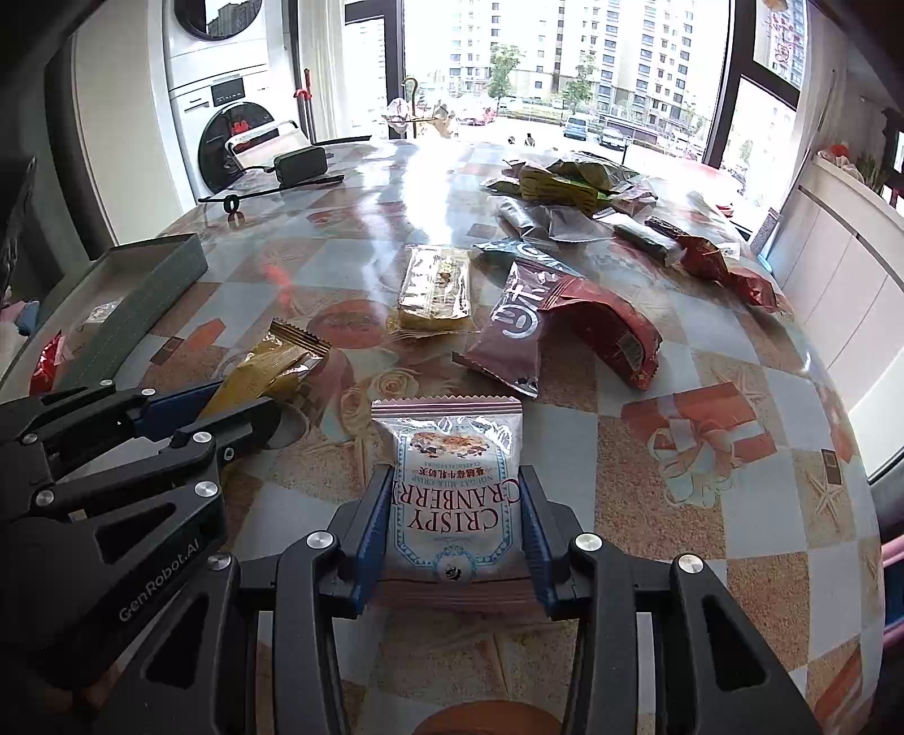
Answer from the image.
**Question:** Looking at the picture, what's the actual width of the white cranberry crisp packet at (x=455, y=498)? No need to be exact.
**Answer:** Around 0.04 m, I'd say.

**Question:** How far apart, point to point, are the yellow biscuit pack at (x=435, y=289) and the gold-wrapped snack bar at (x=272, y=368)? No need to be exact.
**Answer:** Close to 0.09 m.

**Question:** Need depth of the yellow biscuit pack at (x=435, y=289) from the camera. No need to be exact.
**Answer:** The camera is 0.17 m from the yellow biscuit pack at (x=435, y=289).

